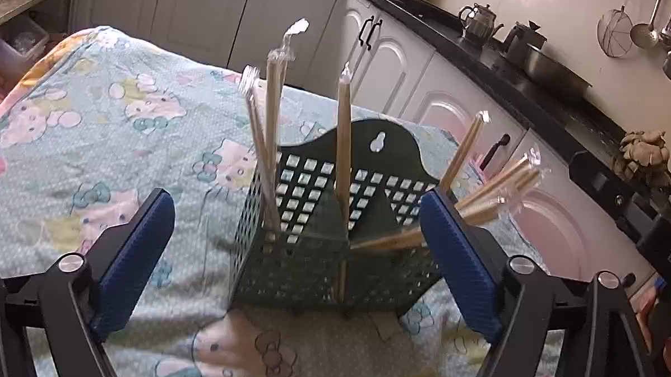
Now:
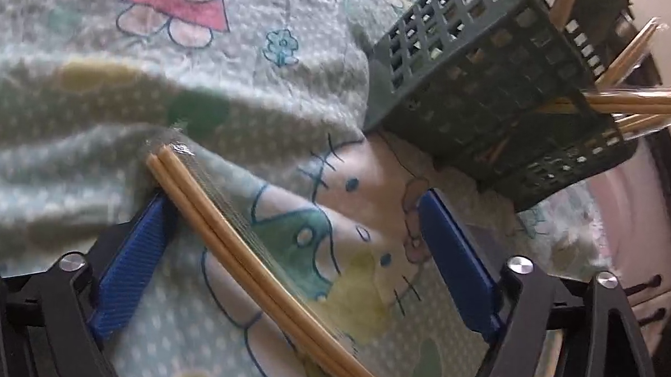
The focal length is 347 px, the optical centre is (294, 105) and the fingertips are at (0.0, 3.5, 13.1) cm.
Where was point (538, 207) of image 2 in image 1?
[420, 305]
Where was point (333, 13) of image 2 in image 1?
[197, 233]
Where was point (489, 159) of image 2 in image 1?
[338, 295]
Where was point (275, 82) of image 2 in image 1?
[158, 298]
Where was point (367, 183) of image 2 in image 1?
[225, 344]
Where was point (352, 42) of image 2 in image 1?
[213, 250]
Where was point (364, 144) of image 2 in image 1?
[224, 319]
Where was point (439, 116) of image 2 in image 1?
[271, 286]
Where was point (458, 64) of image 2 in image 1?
[260, 253]
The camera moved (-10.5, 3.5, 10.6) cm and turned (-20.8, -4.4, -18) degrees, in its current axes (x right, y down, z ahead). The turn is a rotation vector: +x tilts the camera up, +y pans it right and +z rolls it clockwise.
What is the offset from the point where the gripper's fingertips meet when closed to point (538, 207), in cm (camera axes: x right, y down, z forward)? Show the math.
Same point in image 1: (420, 305)
Lens distortion: too large to triangulate
Estimated depth: about 24.0 cm
Right of the camera: about 21.6 cm
Down from the camera: about 9.1 cm
From the fingertips = (right, down, depth) - fingertips = (21.6, 9.1, 24.0) - (0.0, 3.5, 13.1) = (21.6, 5.6, 10.9) cm
If I closed now, would that point be between the fingertips? no
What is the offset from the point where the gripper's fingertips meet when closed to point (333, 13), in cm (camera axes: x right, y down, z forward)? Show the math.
Same point in image 1: (197, 233)
Lens distortion: too large to triangulate
Estimated depth: about 21.3 cm
Right of the camera: about 2.5 cm
Down from the camera: about -5.8 cm
From the fingertips = (right, down, depth) - fingertips = (2.5, -5.8, 21.3) - (0.0, 3.5, 13.1) = (2.5, -9.3, 8.2) cm
If I closed now, would that point be between the fingertips? no
